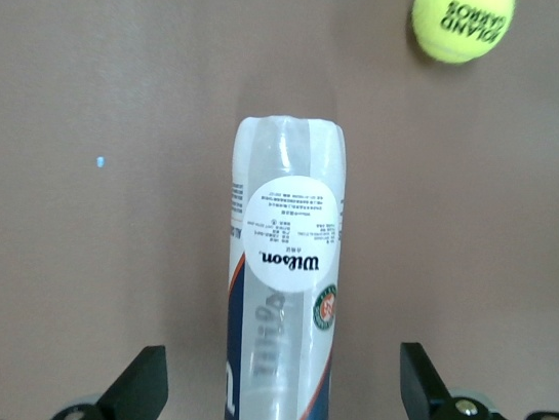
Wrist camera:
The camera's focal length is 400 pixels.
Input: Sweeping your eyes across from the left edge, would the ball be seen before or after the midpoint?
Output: after
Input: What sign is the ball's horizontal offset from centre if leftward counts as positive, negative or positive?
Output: negative
